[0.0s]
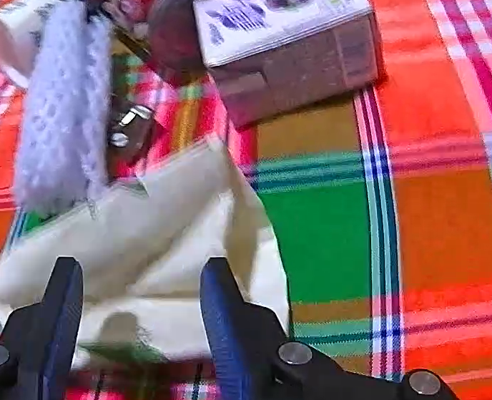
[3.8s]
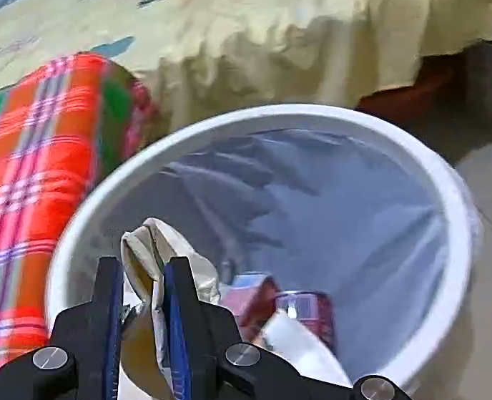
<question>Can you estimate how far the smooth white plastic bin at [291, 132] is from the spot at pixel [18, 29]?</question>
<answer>Best guess: 107.8 centimetres.</answer>
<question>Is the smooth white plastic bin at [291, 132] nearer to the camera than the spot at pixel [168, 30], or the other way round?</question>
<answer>Going with the smooth white plastic bin at [291, 132].</answer>
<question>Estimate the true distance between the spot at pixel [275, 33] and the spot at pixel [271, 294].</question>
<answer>approx 45.0 centimetres</answer>
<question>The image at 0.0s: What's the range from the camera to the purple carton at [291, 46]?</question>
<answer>15.7 centimetres from the camera.</answer>
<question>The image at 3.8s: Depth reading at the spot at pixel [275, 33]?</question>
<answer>64.4 centimetres, roughly.</answer>
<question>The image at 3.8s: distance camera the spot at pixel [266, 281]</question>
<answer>About 34.9 centimetres from the camera.</answer>
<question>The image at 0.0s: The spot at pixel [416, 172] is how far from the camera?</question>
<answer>Approximately 15.6 centimetres.</answer>
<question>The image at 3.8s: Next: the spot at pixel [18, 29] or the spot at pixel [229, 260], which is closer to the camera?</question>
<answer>That would be the spot at pixel [229, 260].</answer>
